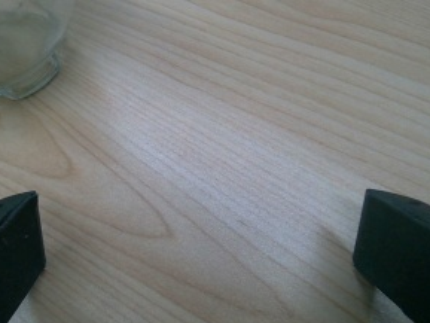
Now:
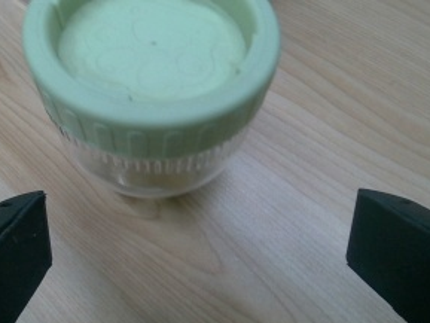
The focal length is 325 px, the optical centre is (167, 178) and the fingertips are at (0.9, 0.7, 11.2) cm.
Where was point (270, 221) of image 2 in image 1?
[135, 112]
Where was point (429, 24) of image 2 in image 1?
out of view
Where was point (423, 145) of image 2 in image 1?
[321, 18]
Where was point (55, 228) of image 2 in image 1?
out of view
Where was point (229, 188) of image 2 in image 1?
[83, 82]
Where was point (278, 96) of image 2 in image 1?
out of view
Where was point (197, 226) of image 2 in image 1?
[43, 129]
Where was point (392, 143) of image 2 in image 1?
[285, 20]
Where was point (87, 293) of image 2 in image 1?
out of view
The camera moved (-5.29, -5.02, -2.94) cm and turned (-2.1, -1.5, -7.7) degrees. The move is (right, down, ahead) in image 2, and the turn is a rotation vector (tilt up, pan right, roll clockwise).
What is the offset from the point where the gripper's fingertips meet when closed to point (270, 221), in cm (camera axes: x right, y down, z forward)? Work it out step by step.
In image 1: (135, 112)
Lens distortion: small
With the camera's turn undone = (135, 112) rotated by (2.1, 1.5, 7.7) degrees = (153, 97)
Disparity in y = 97 - 221 = -124 px
Pixels from centre = 97 - 178 = -81 px
Depth = (focal length * move down - pixels from centre * move ahead) / disparity = (325 * (-5.02) - (-81) * (-2.94)) / (-124) = (-1631.5 - 238.14) / (-124) = -1869.64 / (-124) = 15.1 cm
Right of the camera = (x - centre x) * depth / focal length = (270 - 167) * 15.1 / 325 = 4.8 cm
Down from the camera = (y - centre y) * depth / focal length = (221 - 178) * 15.1 / 325 = 2.0 cm
From the fingertips = (right, down, depth) - fingertips = (4.8, 2.0, 15.1) - (0.9, 0.7, 11.2) = (3.9, 1.3, 3.9) cm
Between the fingers? no
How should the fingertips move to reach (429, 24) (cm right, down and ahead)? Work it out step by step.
In image 1: out of view, so can't triangulate
Estimated depth ≈ 21.2 cm
Right of the camera ≈ 17.3 cm
Down from the camera ≈ -10.1 cm
From the fingertips = (right, down, depth) - fingertips = (17.3, -10.1, 21.2) - (0.9, 0.7, 11.2) = (16.4, -10.8, 10.0) cm
Between the fingers? no
